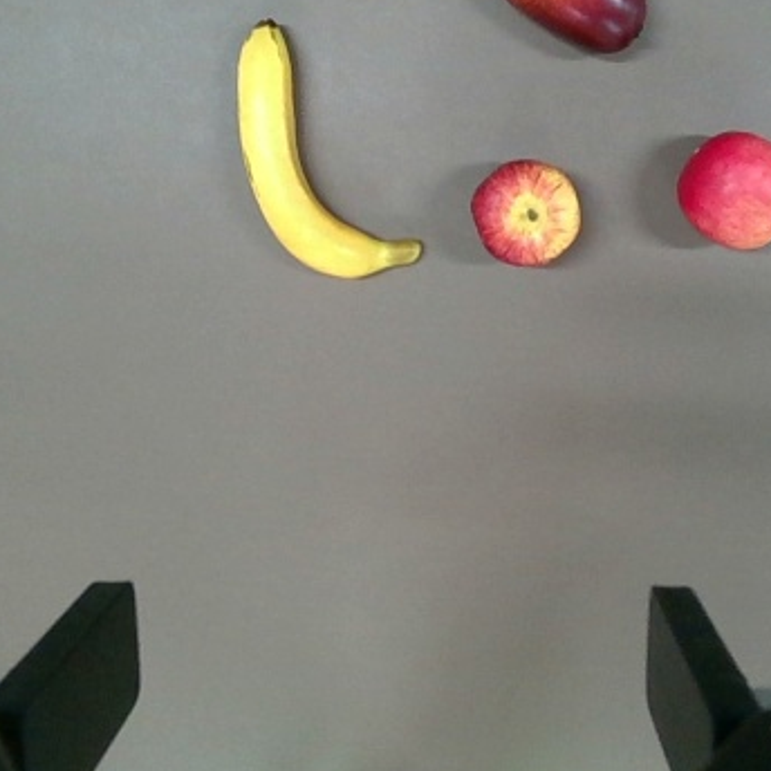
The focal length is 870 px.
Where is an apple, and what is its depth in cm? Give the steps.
Location: (525, 202)
Edge pixels: (471, 212), (579, 212)
Span in the image = 579 - 471 = 108 px
True span ~ 7.0 cm
Distance = focal length * true span / span in the image = 870 * 7.0 / 108 = 56.4 cm
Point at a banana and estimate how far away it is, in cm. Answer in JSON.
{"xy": [332, 247], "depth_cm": 60.1}
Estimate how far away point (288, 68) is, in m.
0.596
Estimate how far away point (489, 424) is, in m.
0.650
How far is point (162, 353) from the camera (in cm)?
65.1
